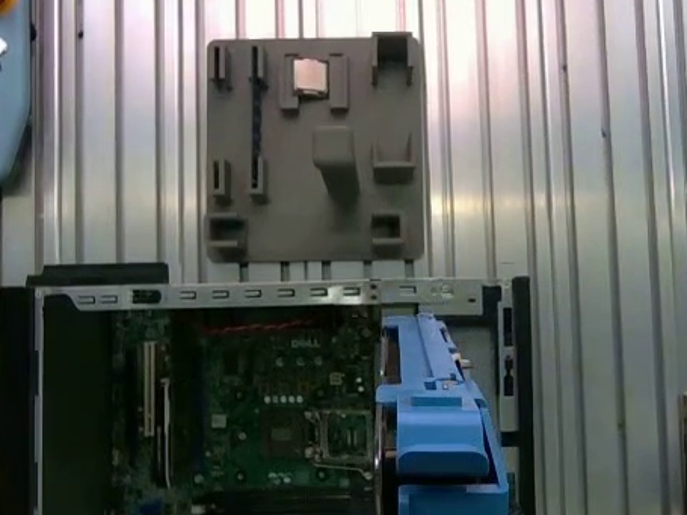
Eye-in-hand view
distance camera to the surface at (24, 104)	585 mm
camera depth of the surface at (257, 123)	588 mm
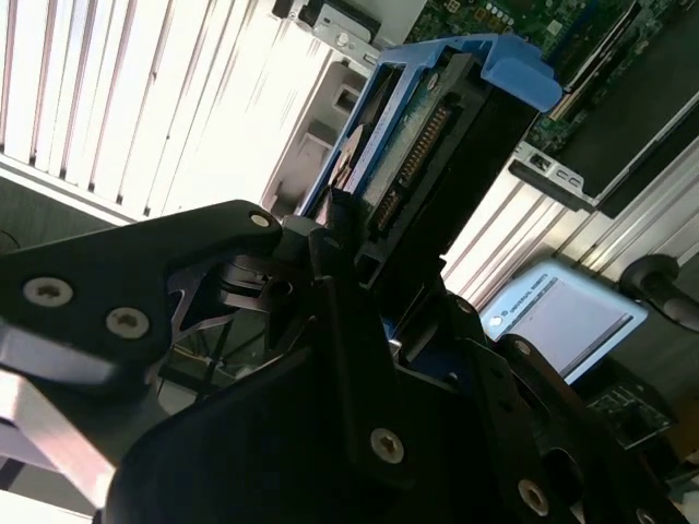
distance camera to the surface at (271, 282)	111 mm
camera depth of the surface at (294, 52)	504 mm
